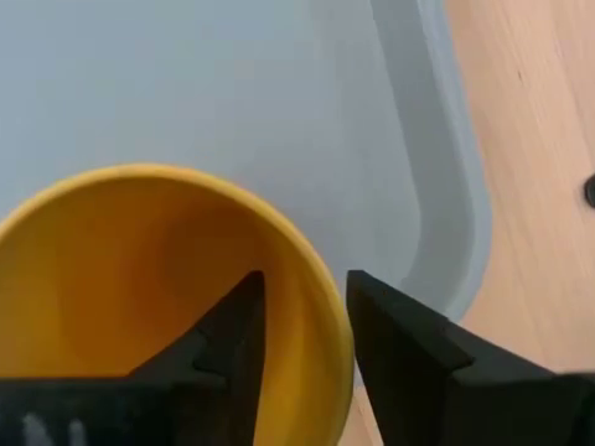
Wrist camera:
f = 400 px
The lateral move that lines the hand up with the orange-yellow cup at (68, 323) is 7 centimeters to the left.
